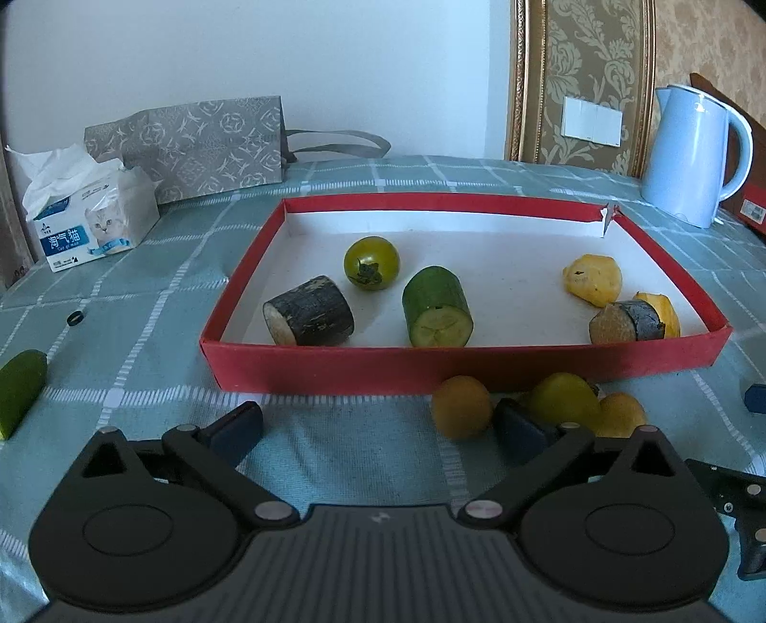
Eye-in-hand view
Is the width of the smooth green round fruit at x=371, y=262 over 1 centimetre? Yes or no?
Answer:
Yes
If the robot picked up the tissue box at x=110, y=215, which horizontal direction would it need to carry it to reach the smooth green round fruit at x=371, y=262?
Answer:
Right
